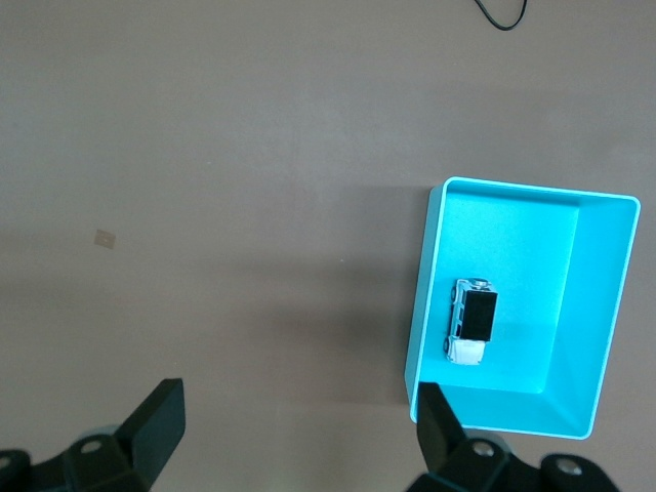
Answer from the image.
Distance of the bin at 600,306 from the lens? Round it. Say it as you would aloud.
twenty inches
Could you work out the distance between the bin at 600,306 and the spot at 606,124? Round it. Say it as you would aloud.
ten inches
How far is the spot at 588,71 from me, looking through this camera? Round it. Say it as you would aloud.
twenty-two inches
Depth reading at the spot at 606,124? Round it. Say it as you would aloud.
twenty-two inches
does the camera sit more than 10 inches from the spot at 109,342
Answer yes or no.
yes
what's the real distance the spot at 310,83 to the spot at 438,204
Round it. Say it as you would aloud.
ten inches
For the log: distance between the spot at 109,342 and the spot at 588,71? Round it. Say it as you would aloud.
thirty-two inches
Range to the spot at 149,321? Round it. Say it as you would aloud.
twenty-four inches
